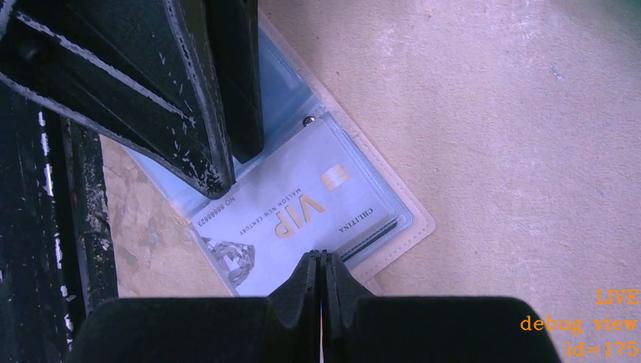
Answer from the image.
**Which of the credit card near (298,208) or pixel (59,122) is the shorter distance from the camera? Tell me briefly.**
The credit card near (298,208), I think.

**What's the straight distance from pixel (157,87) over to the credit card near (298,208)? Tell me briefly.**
About 7.8 centimetres apart.

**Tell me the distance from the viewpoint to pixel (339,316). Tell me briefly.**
4.0 centimetres.

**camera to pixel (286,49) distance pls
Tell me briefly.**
Estimated at 16.1 centimetres.

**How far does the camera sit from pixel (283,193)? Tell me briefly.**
About 15.8 centimetres.

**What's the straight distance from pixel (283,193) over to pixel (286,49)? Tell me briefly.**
roughly 7.1 centimetres

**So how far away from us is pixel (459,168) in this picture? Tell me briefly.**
Looks like 15.3 centimetres.

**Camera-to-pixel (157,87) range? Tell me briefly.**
It's roughly 10.7 centimetres from the lens.

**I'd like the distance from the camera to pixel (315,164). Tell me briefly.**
The camera is 15.4 centimetres from pixel (315,164).

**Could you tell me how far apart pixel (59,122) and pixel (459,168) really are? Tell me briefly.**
Roughly 23.0 centimetres.

